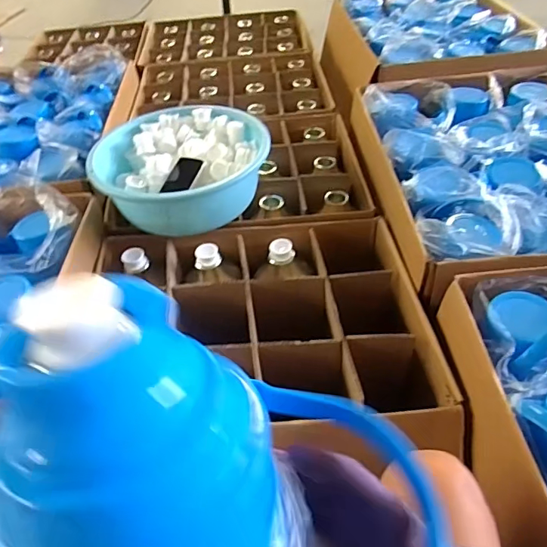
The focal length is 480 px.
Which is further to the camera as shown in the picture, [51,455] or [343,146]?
[343,146]

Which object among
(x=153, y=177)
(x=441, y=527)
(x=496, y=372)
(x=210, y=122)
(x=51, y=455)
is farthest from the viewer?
(x=210, y=122)

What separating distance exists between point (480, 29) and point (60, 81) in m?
1.308

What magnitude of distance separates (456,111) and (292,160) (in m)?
0.420

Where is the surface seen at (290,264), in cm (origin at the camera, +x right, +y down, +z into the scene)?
(3.4, -1.7, 96.7)

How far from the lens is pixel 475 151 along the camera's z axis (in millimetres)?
1024

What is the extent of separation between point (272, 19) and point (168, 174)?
1.237 m

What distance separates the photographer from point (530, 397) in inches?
24.88

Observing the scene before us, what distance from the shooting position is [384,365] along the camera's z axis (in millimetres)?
848

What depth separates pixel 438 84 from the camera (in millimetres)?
1240

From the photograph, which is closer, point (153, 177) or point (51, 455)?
point (51, 455)

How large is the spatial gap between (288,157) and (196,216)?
363 mm

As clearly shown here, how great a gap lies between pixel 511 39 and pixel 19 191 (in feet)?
4.660

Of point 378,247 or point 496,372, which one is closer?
point 496,372

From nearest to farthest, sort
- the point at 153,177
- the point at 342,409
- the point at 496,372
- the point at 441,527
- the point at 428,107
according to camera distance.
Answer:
the point at 441,527 < the point at 342,409 < the point at 496,372 < the point at 153,177 < the point at 428,107

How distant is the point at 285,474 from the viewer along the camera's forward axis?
329 millimetres

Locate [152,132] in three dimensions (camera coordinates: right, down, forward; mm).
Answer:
(-269, -313, 1076)

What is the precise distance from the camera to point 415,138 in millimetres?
1017

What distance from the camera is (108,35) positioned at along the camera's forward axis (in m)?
1.976

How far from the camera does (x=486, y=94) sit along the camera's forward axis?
118.5 cm

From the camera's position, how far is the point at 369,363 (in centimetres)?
83.8

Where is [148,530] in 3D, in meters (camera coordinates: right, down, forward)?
(-0.059, 0.121, 0.229)
